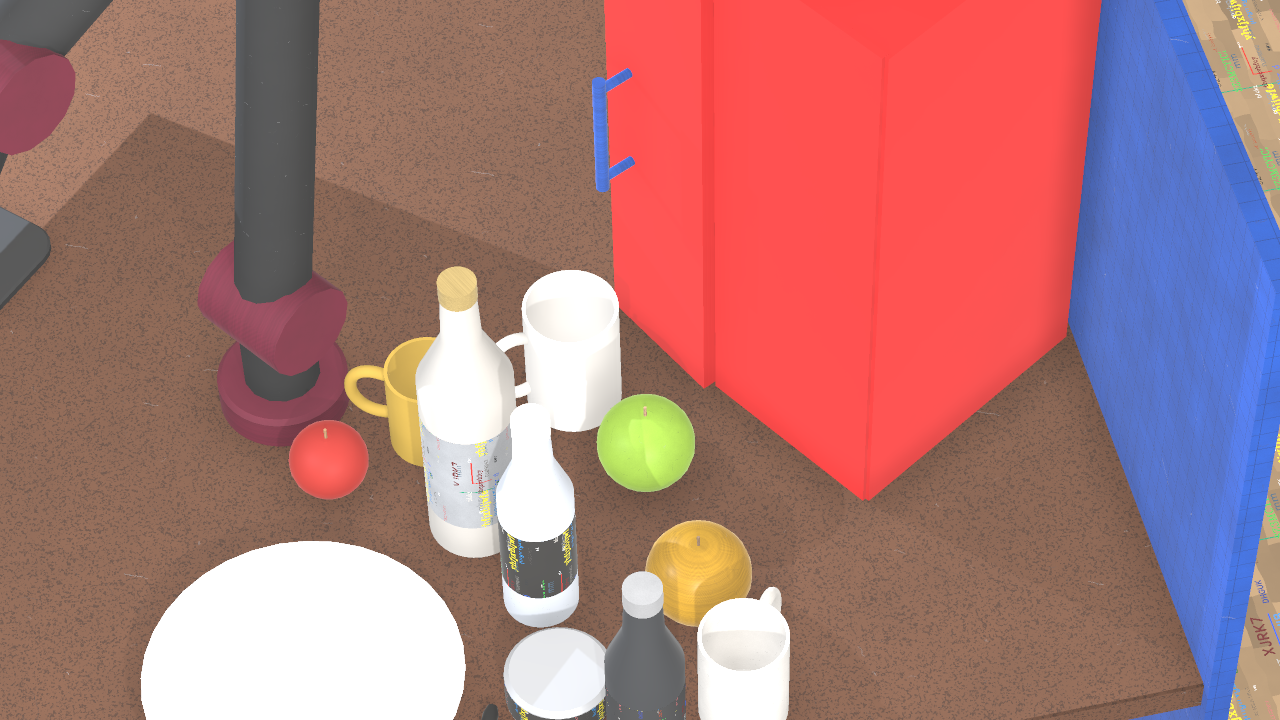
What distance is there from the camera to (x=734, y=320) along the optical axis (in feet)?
10.610

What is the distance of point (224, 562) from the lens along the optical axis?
319.7 cm

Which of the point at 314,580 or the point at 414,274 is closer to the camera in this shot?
the point at 314,580

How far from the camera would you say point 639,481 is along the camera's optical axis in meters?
3.220

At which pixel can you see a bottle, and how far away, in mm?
(536, 525), 3072 mm

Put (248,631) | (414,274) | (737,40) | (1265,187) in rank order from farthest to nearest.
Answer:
(1265,187), (414,274), (248,631), (737,40)

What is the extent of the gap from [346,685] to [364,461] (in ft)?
0.643

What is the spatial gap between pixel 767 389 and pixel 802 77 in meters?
0.400

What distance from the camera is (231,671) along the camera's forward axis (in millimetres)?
3154

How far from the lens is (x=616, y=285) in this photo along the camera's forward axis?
11.010 feet

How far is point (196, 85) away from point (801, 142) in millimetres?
757

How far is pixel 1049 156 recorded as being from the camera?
3.126m

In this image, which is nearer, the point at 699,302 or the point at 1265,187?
the point at 699,302

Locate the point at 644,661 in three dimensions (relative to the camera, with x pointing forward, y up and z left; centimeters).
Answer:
(295.8, -22.1, -0.3)

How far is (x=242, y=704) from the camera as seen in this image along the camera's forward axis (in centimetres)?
313.4

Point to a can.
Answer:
[556, 676]

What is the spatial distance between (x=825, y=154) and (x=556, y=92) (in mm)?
601

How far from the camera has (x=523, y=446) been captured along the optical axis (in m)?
3.020

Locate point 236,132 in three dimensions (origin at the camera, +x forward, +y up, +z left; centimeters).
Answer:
(308.2, 17.4, 30.8)
